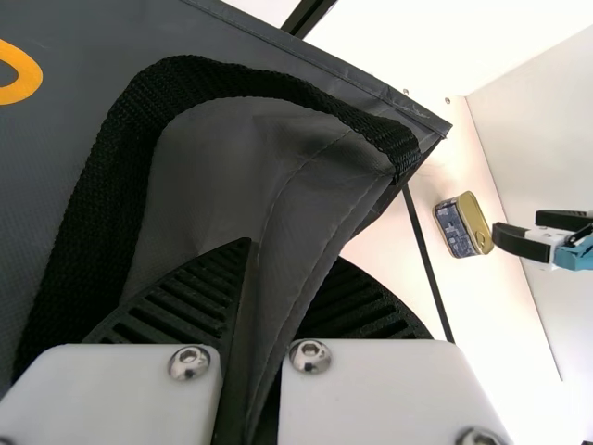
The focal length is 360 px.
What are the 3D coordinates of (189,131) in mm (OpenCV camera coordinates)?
(-57, -46, 194)

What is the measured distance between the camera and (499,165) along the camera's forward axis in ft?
2.335

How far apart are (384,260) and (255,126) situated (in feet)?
1.105

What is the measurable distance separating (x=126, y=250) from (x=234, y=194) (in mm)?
58

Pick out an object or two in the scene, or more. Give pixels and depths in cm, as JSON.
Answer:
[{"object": "tin", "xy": [460, 227], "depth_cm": 54.4}]

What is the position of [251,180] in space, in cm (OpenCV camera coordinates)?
(-2.3, -1.9, 18.5)

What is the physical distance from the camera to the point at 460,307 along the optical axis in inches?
21.56

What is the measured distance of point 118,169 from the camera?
16.7 centimetres

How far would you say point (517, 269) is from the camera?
684 mm

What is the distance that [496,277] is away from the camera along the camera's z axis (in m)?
0.631

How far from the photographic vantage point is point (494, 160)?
71.9 centimetres

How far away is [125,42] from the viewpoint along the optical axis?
0.602 feet

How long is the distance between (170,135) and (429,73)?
558 mm

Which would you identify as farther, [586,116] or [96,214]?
[586,116]

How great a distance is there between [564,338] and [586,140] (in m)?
0.358

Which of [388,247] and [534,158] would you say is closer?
[388,247]

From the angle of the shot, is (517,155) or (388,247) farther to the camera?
(517,155)

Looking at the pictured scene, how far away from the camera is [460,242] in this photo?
54.9 centimetres
